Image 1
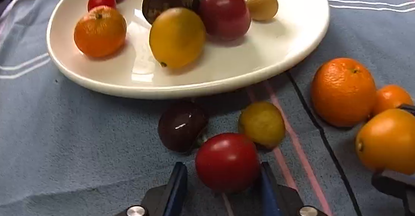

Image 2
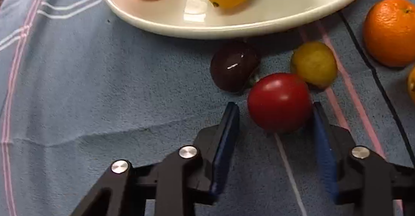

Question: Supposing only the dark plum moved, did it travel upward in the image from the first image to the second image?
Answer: yes

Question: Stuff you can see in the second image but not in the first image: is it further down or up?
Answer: down

